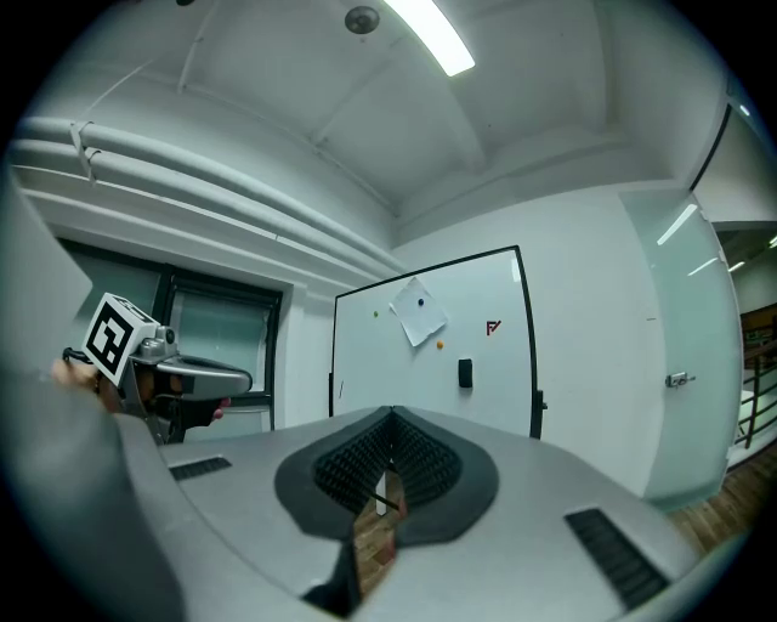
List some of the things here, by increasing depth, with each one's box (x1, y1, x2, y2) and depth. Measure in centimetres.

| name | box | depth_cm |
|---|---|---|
| whiteboard | [330, 247, 541, 437] | 67.7 |
| black whiteboard eraser | [458, 358, 472, 389] | 69.1 |
| white paper sheet | [390, 277, 448, 347] | 89.0 |

